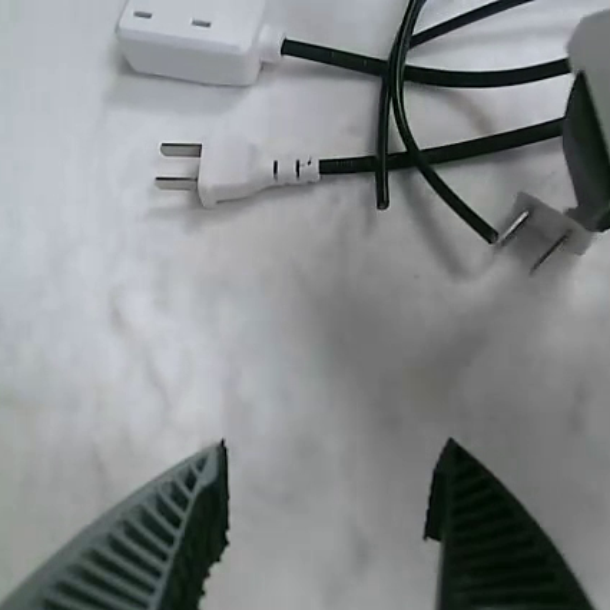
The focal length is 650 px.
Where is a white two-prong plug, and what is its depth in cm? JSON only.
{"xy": [234, 168], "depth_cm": 20.6}
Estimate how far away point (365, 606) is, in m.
0.166
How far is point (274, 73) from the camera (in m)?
0.225
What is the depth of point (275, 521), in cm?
17.7
